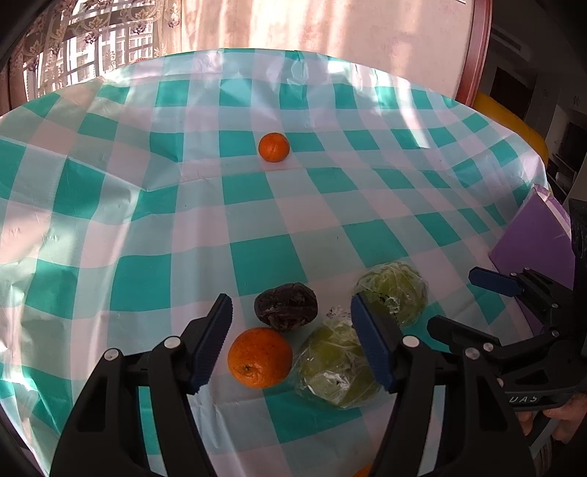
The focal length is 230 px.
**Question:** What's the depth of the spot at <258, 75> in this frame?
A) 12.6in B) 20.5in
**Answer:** A

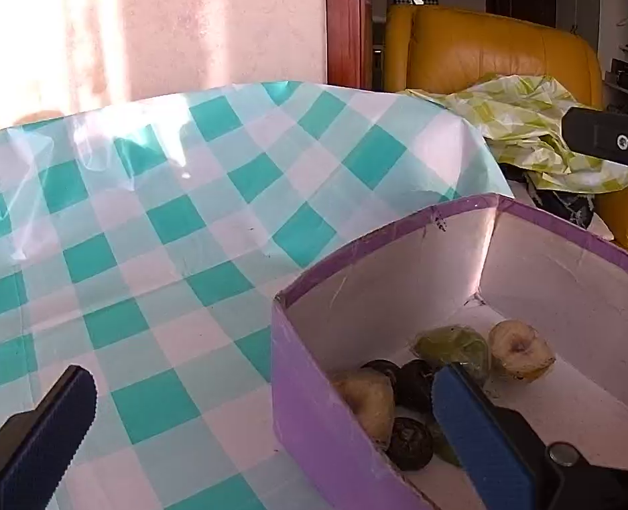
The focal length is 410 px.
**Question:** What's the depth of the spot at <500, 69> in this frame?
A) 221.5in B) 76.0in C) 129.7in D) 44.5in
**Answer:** D

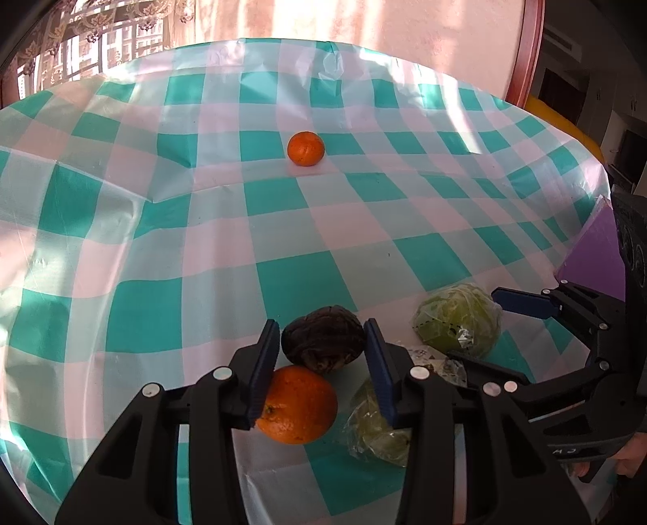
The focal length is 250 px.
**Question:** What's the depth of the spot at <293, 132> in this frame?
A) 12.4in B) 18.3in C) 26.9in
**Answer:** A

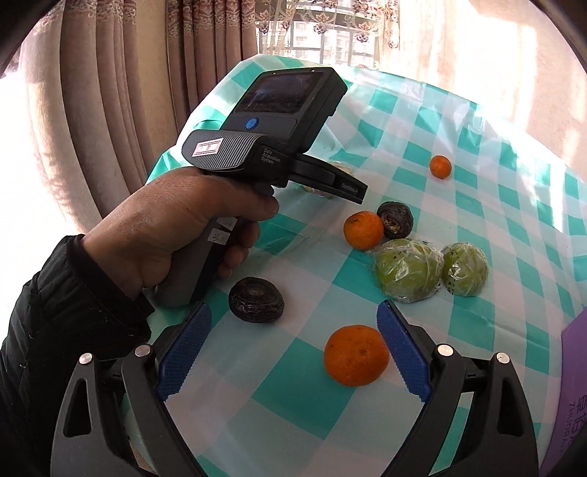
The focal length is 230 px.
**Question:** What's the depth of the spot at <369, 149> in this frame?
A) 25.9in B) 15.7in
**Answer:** B

